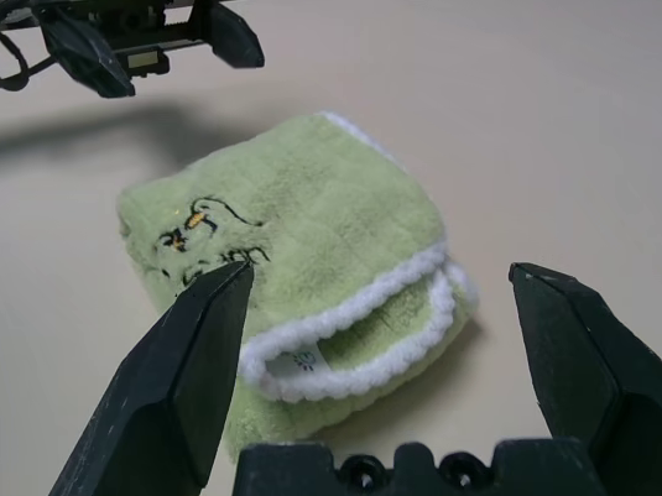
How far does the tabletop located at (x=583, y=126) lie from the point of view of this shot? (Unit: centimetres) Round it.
40 cm
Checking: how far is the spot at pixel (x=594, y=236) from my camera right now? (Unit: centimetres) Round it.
29 cm
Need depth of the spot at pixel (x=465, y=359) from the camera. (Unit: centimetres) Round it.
22 cm
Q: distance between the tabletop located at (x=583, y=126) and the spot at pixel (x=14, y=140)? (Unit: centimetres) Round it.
45 cm
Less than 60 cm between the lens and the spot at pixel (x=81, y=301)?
yes
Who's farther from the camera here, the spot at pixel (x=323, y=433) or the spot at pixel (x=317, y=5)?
the spot at pixel (x=317, y=5)
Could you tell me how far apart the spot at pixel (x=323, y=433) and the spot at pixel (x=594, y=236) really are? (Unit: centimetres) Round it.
20 cm
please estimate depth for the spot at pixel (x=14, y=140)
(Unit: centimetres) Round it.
36 cm
